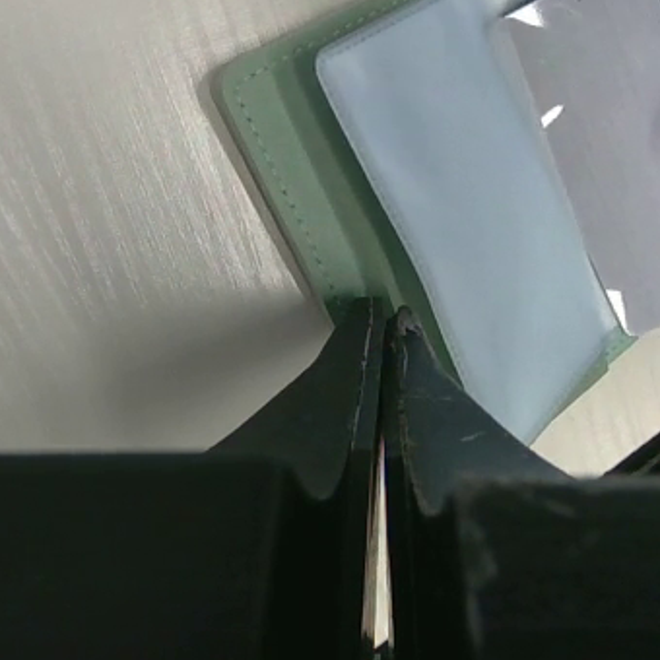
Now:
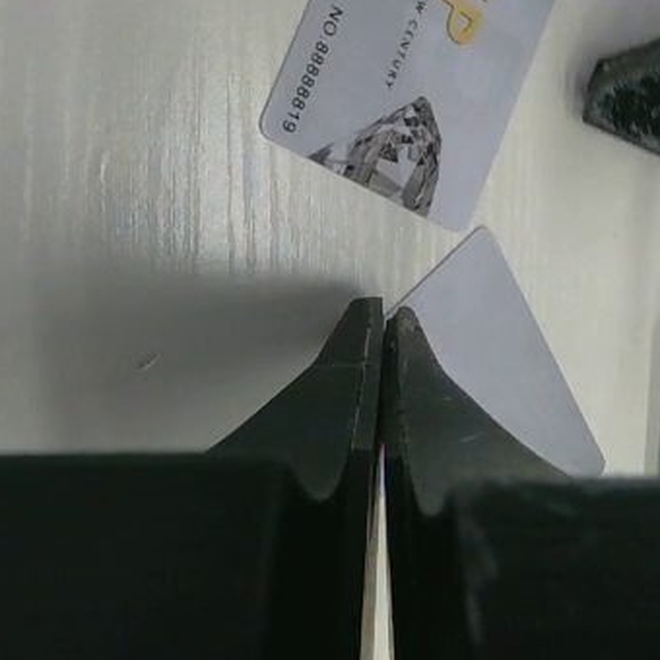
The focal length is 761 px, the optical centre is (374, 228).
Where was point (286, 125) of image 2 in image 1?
out of view
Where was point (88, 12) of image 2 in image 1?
out of view
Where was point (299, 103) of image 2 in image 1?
out of view
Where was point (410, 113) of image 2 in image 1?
out of view
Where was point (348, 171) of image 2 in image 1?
out of view
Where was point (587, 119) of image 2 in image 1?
moved
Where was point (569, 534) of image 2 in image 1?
on the gripper
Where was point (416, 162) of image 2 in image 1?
out of view
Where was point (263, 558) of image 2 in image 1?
on the gripper
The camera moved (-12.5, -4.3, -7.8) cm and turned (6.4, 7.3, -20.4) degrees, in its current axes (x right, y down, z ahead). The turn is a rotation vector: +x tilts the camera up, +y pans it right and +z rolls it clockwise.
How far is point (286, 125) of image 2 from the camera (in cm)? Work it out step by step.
Match in image 1: out of view, so can't triangulate
Estimated depth ≈ 13.7 cm
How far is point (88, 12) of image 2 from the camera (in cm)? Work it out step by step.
Match in image 1: out of view, so can't triangulate
Estimated depth ≈ 11.6 cm
